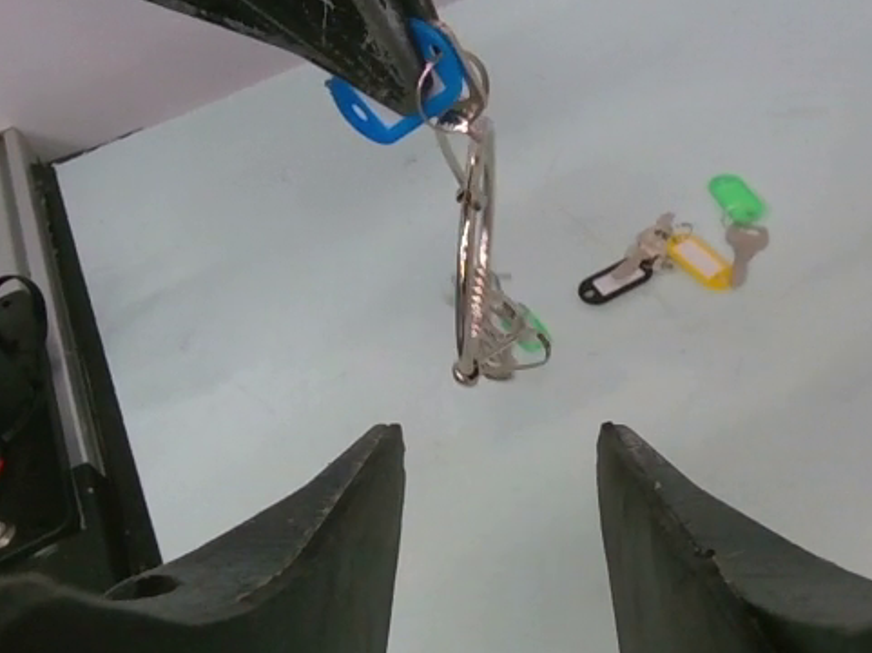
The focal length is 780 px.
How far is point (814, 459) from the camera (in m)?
0.391
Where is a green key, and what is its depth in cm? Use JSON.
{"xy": [744, 207], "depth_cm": 49.2}
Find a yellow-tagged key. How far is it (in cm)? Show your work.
Position in the image: (697, 258)
Edge pixels: (673, 240), (729, 283)
Size in pixels = sqrt((729 - 673)^2 + (283 - 240)^2) = 71 px
Physical size: about 4.3 cm
Depth = focal length * physical size / size in pixels = 780 * 4.3 / 71 = 47.2 cm
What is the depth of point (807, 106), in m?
0.548
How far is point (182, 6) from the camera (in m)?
0.161
